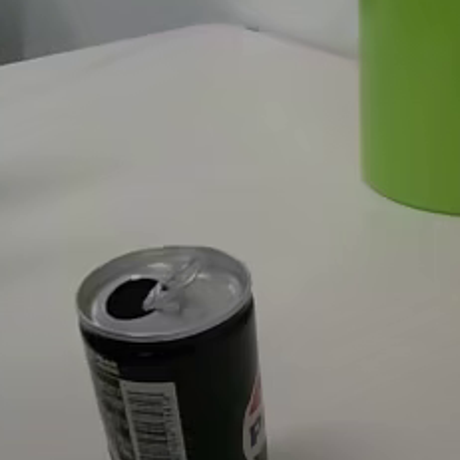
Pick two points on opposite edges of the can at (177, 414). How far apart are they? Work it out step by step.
Real size ≈ 4.9 cm
Edges: (102, 421), (261, 407)
Size in the image = √((261 − 102)² + (421 − 407)²) = 160 px
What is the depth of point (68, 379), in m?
0.368
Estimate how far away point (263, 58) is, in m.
0.839
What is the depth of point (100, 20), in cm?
127.7
